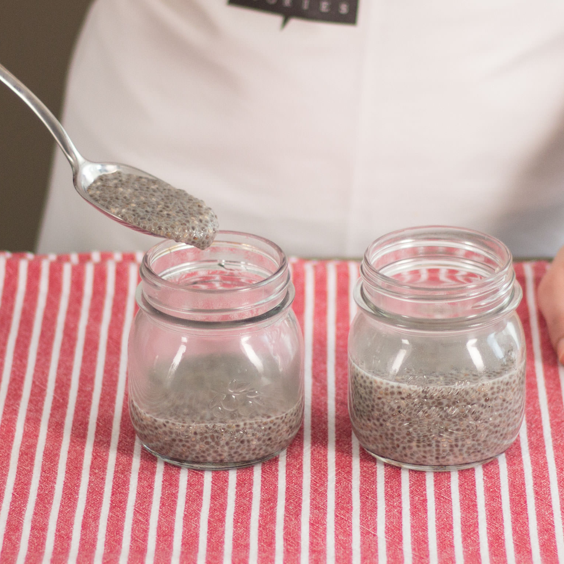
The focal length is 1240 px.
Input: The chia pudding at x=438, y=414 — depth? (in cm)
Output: 55.4
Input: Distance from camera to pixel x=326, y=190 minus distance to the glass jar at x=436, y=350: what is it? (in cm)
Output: 25.6
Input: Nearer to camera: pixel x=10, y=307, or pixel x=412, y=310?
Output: pixel x=412, y=310
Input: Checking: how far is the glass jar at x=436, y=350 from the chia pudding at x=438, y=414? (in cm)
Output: 2.9
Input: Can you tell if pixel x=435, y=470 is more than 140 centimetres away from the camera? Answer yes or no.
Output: no
